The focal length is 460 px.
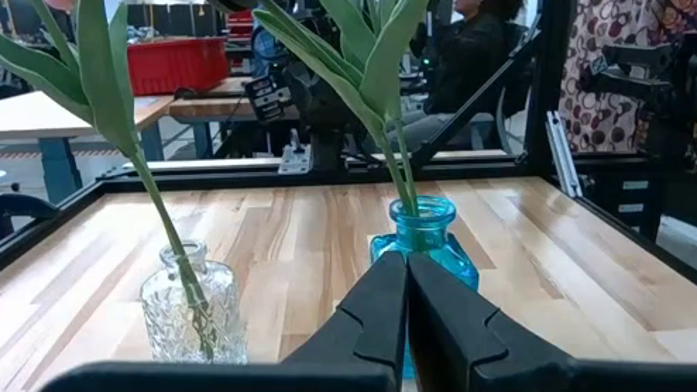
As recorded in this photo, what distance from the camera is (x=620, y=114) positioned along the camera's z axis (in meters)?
2.773

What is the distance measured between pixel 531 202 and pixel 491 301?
27.5 centimetres

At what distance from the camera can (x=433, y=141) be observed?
73.9cm

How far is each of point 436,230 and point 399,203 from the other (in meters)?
0.035

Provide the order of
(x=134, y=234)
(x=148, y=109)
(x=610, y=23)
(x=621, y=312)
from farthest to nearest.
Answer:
(x=610, y=23) → (x=148, y=109) → (x=134, y=234) → (x=621, y=312)

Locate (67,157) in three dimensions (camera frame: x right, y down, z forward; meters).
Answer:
(-0.963, -0.133, 1.593)

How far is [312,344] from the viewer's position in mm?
64

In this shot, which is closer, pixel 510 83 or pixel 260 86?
pixel 260 86

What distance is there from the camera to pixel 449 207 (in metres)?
0.308

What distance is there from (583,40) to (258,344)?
344.7 centimetres

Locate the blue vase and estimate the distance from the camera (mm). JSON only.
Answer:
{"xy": [428, 237], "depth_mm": 301}

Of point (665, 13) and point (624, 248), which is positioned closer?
point (624, 248)

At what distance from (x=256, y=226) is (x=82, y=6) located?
1.392 ft

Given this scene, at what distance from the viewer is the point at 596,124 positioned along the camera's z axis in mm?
3030

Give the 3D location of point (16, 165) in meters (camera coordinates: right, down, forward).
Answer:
(-2.604, -0.238, 3.656)

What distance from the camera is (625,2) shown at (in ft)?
8.959

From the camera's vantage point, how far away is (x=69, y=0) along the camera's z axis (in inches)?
13.10

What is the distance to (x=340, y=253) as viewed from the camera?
0.525m

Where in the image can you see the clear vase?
(192,312)
